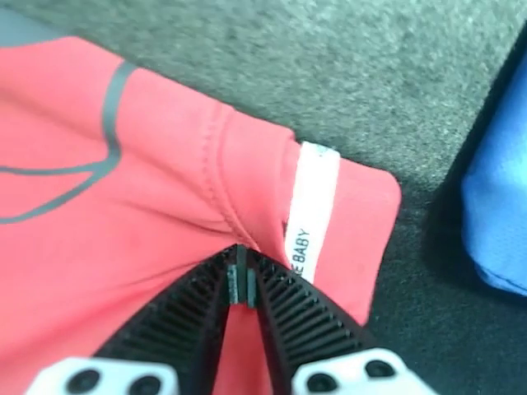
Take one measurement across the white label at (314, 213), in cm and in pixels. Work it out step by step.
True size ~ 1.4 cm
Edges: (290, 209), (330, 216)
Apparent size = sqrt((330 - 290)**2 + (216 - 209)**2) = 41 px
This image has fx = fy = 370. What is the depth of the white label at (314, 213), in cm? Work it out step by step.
Depth = focal length * true size / apparent size = 370 * 1.4 / 41 = 12.6 cm
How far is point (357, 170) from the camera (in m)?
0.129
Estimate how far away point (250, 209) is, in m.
0.125
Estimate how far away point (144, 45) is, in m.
0.122
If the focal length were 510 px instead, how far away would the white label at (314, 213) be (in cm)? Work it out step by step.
Depth = focal length * true size / apparent size = 510 * 1.4 / 41 = 17.4 cm
